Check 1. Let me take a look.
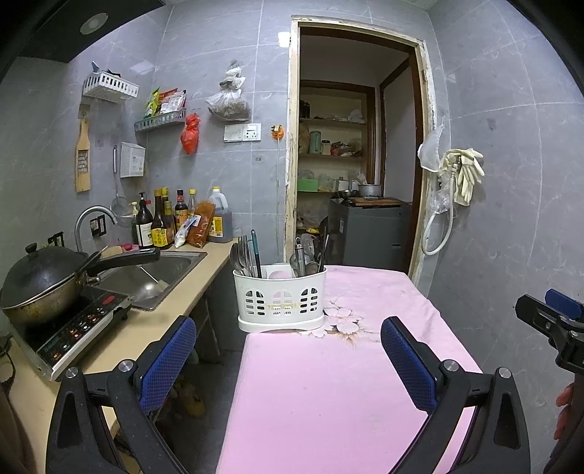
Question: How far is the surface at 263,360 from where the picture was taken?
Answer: 37.5 cm.

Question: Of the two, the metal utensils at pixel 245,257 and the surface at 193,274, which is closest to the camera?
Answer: The metal utensils at pixel 245,257.

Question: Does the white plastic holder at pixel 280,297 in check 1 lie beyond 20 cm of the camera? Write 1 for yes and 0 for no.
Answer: 1

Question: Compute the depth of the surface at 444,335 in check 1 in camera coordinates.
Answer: 40.0 cm.

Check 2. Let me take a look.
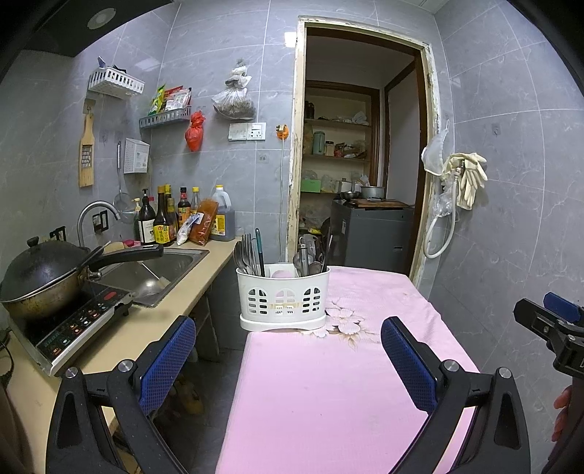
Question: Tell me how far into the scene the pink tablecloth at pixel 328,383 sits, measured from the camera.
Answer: 32.5 cm.

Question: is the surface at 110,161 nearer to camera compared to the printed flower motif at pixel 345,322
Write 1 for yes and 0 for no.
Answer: 0

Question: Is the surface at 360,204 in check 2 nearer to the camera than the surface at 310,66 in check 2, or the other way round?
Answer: The surface at 360,204 in check 2.

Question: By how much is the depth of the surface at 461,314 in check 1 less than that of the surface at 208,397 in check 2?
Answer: 16.7 cm.

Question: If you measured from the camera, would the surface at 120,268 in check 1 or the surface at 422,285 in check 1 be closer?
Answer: The surface at 120,268 in check 1.

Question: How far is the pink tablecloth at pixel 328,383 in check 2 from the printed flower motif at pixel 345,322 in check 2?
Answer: 18.1 cm.

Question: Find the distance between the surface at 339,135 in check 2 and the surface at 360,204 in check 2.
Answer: 116.3 cm.

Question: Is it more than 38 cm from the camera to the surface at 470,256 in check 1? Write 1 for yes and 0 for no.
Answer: 1

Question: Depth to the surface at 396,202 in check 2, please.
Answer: 144.8 cm.

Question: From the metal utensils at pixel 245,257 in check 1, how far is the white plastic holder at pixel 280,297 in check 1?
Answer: 10.5 cm.

